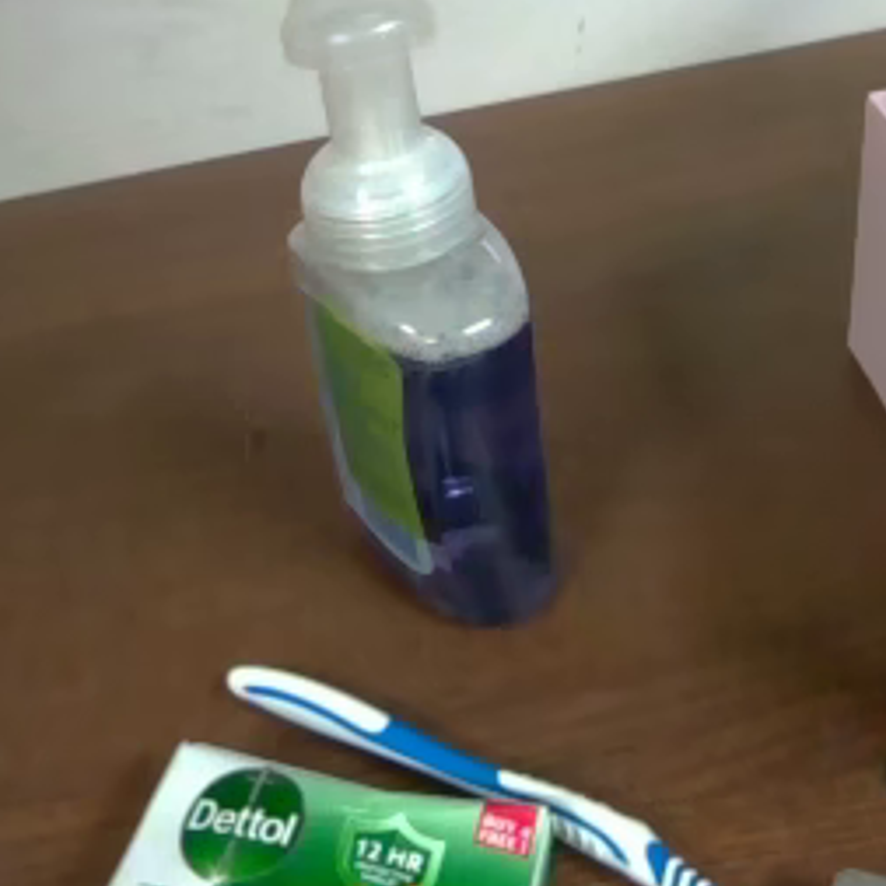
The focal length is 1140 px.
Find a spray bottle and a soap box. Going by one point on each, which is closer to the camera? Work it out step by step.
Spray bottle: pixel (418, 306), depth ≈ 26.3 cm
Soap box: pixel (278, 852), depth ≈ 23.5 cm
Depths: 23.5 < 26.3
Answer: soap box
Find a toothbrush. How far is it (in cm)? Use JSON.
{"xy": [285, 695], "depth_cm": 29.6}
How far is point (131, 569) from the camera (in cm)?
36.4
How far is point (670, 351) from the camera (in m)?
0.411
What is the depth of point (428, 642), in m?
0.317
